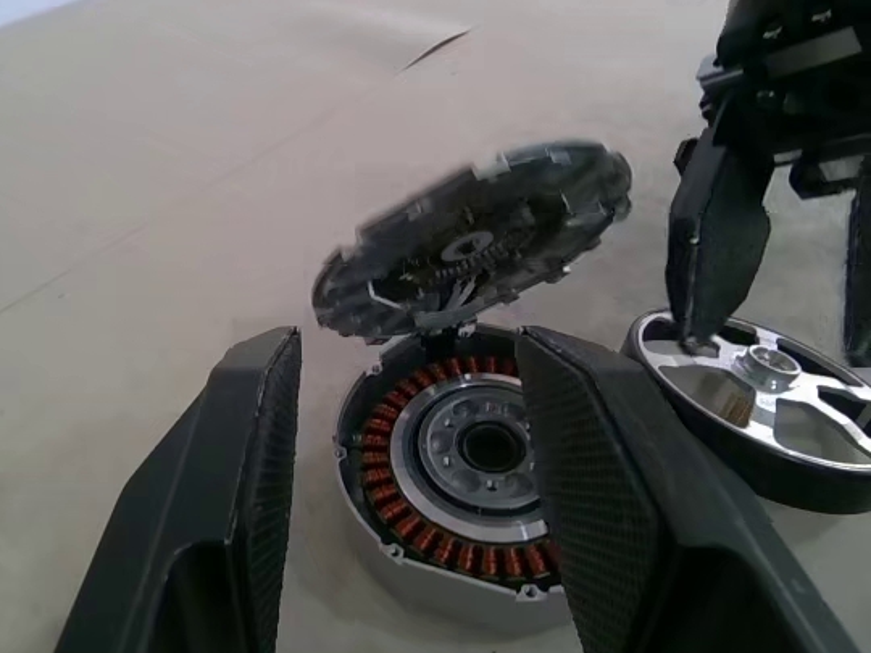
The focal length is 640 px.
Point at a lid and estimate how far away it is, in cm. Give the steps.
Position in the image: (500, 229)
Edge pixels: (317, 314), (629, 168)
Size in the image = sqrt((629 - 317)**2 + (314 - 168)**2) = 344 px
Real size ~ 8.0 cm
Depth = focal length * real size / size in the image = 640 * 8.0 / 344 = 14.9 cm
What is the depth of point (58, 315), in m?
0.28
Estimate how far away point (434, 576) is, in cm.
16.1
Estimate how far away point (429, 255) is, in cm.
15.1
